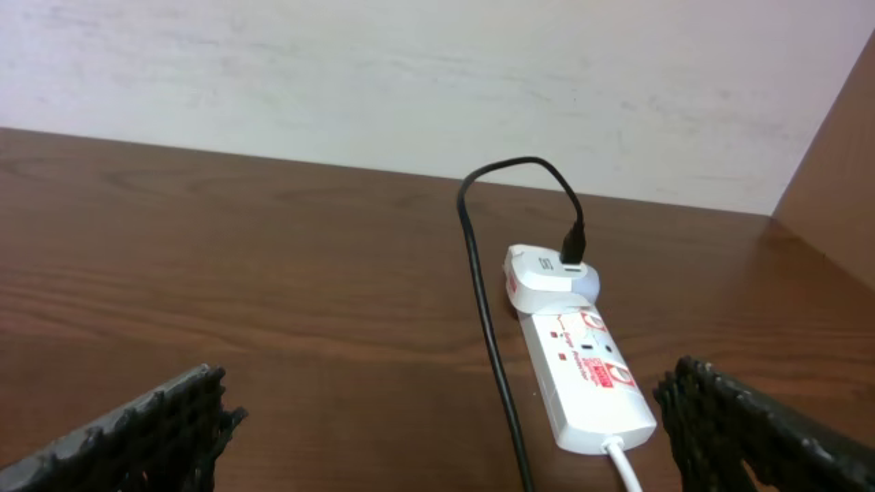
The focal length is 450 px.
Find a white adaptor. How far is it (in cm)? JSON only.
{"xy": [603, 421], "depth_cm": 27.0}
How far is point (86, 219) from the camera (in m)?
0.43
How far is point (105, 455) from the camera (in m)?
0.07
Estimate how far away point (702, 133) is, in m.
0.59
